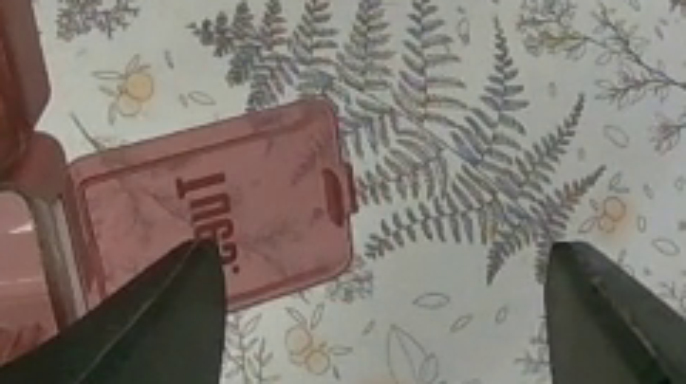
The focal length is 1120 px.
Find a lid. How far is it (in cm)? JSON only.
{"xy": [260, 180], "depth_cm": 15.3}
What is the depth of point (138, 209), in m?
0.15
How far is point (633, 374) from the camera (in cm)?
9.7
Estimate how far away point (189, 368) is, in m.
0.12
